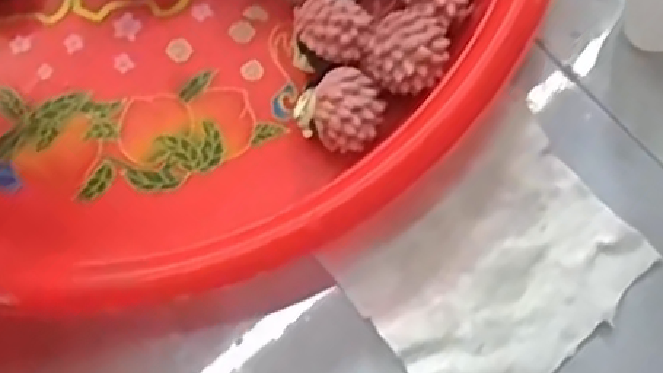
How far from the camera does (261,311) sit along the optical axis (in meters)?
0.22

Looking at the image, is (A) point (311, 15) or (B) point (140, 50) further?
(B) point (140, 50)

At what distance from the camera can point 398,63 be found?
0.21 m

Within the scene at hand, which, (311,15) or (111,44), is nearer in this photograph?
(311,15)

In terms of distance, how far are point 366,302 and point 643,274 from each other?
6.8 centimetres

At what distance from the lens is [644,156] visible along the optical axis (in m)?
0.22

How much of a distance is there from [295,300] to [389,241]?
0.03 metres

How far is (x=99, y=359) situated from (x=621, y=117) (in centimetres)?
14.4

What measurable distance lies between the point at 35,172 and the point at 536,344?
0.436ft

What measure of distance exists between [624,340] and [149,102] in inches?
5.28

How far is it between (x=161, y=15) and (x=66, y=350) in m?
0.09

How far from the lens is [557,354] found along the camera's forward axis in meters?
0.21

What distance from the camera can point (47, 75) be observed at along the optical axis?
238 mm

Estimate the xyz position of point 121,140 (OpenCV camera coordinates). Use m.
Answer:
(-0.055, -0.012, 0.231)

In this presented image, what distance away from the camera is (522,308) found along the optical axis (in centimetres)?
21.4

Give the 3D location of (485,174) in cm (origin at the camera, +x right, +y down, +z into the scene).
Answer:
(3.9, -0.3, 22.2)

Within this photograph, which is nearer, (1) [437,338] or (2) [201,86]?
(1) [437,338]

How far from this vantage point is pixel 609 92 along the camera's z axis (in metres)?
0.23

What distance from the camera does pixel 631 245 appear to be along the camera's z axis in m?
0.22

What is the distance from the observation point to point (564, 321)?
0.21m

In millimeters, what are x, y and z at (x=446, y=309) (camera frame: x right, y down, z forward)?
(28, 29, 212)
